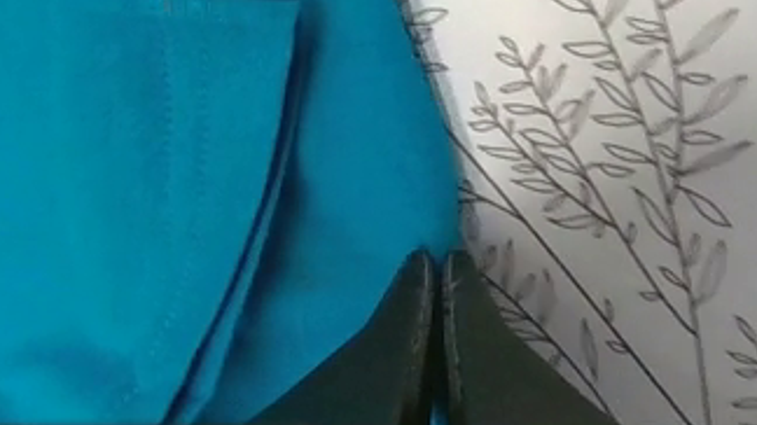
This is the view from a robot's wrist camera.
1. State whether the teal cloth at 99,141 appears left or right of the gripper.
left
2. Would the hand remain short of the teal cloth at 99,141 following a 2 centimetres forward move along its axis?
Yep
